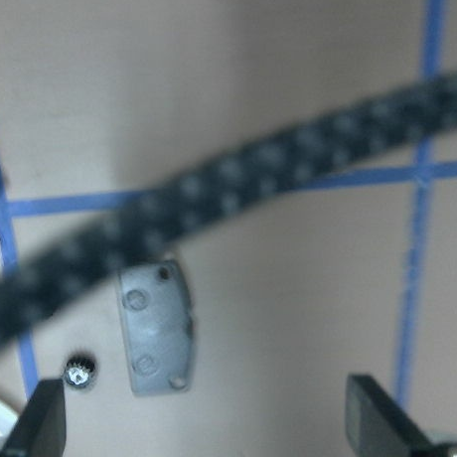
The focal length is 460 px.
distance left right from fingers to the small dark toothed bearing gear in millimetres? left by 69 millimeters
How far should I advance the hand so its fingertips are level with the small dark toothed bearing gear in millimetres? ~125 millimeters
